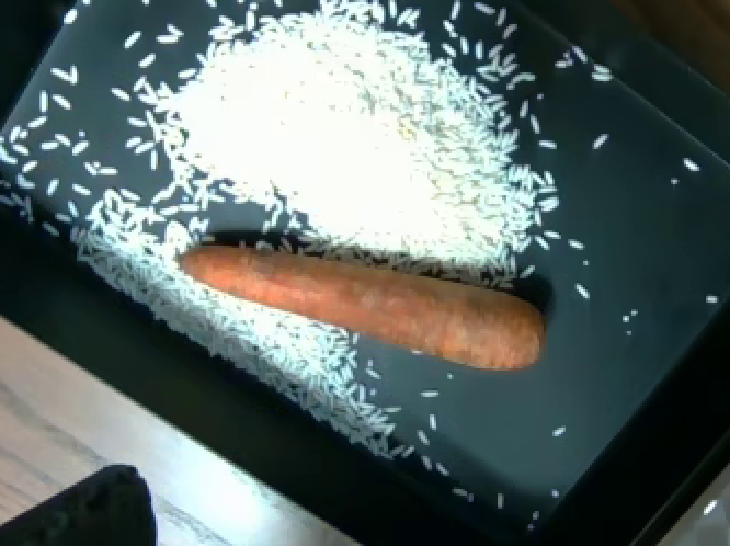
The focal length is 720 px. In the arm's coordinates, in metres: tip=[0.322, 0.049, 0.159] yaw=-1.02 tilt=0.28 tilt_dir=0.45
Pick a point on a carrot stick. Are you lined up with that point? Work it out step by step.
Carrot stick: pixel (470, 325)
Spot straight below the gripper: (453, 260)
Error right in the image ≈ 0.007 m
Error up in the image ≈ -0.018 m
Image right, in the arm's axes = (cos(yaw), sin(yaw)) = (cos(-1.02), sin(-1.02)) = (0.523, -0.852)
Image up, in the arm's axes = (-sin(yaw), cos(yaw)) = (0.852, 0.523)
Move = error right × image right + error up × image up = 0.007 × (0.523, -0.852) + (-0.018) × (0.852, 0.523) = (-0.012, -0.015) m
New position = tip + move = (0.322, 0.049) + (-0.012, -0.015) = (0.310, 0.034) m
Distance to move = √((-0.012)² + (-0.015)²) = 0.019 m
Lined up (within 0.02 m)? 0.019 < 0.02, so yes
